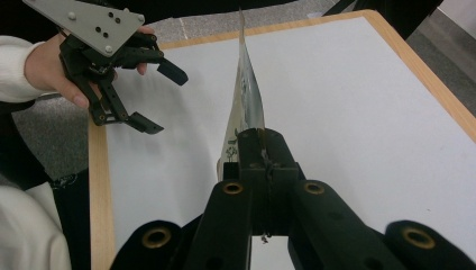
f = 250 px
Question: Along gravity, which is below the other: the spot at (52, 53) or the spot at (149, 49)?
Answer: spot at (149, 49)

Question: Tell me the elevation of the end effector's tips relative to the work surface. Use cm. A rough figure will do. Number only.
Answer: 20

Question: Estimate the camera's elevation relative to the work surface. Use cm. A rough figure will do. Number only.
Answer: 30

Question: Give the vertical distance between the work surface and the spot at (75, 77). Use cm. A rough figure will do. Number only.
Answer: 10

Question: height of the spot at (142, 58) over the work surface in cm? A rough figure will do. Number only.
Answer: 8

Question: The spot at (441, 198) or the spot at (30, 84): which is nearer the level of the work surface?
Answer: spot at (441, 198)

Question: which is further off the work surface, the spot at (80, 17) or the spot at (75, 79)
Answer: spot at (80, 17)

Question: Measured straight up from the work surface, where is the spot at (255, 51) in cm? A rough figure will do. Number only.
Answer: 0

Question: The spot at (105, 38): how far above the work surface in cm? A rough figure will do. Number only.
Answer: 13

